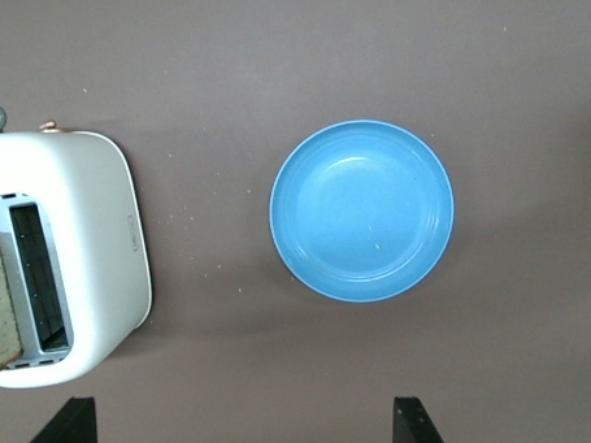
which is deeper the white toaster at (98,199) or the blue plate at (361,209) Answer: The blue plate
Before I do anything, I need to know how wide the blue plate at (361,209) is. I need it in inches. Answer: ~7.9 inches
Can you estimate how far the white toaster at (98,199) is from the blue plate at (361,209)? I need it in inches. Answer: ~10.9 inches
